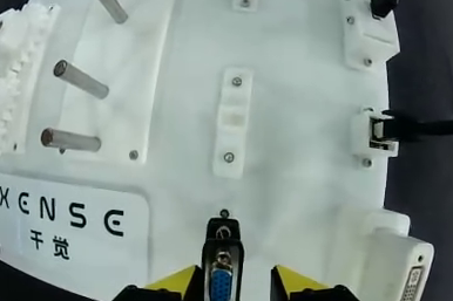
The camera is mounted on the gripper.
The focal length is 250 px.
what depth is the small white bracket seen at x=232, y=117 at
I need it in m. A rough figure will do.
Approx. 0.12 metres.
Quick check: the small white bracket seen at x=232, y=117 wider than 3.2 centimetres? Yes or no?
No.
